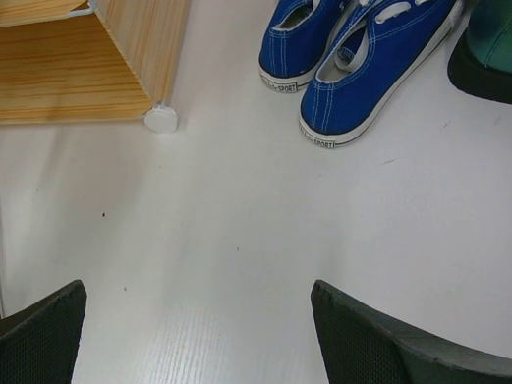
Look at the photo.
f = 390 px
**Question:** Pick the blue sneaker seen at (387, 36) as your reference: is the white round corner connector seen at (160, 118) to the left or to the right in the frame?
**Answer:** left

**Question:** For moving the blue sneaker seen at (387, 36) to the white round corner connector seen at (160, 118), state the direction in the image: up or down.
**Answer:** down

